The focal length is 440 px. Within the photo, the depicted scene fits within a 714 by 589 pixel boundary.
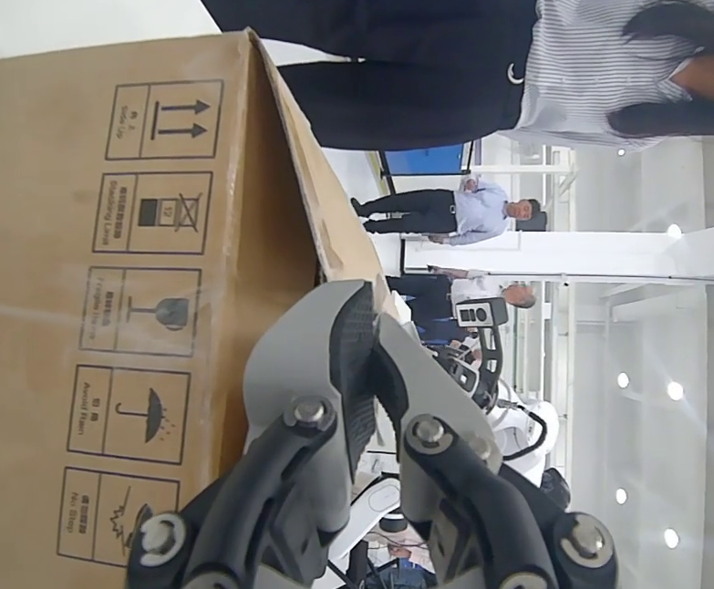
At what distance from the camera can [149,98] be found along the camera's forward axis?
18.0cm

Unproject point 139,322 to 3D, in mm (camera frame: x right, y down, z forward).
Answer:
(-79, 10, 158)

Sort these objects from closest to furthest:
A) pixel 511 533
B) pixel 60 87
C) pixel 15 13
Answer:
pixel 511 533 → pixel 60 87 → pixel 15 13

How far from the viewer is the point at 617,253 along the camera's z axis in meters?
4.93

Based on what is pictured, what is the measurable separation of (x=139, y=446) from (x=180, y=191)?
94 millimetres

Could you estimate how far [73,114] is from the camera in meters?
0.18

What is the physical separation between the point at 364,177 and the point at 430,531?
4.47m

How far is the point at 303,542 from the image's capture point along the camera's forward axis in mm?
88

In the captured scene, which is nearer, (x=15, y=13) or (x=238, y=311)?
(x=238, y=311)

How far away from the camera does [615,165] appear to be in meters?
5.62

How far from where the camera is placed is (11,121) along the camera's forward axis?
0.625ft

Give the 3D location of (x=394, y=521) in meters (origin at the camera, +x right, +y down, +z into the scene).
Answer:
(0.173, 1.048, 1.943)

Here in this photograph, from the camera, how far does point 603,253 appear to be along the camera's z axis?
4.99 m

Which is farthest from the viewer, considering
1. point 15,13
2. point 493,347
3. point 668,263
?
point 668,263

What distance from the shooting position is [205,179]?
168 mm

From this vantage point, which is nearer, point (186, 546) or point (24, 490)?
point (186, 546)

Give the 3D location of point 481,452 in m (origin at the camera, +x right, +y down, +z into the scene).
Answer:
(0.026, 0.033, 0.087)

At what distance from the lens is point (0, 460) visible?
15.7cm

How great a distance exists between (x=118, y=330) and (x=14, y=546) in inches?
3.38

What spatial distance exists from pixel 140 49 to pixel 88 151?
4.9 centimetres

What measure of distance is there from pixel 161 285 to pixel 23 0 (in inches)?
8.72

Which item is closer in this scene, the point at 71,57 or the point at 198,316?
the point at 198,316

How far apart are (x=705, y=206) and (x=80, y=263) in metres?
6.02
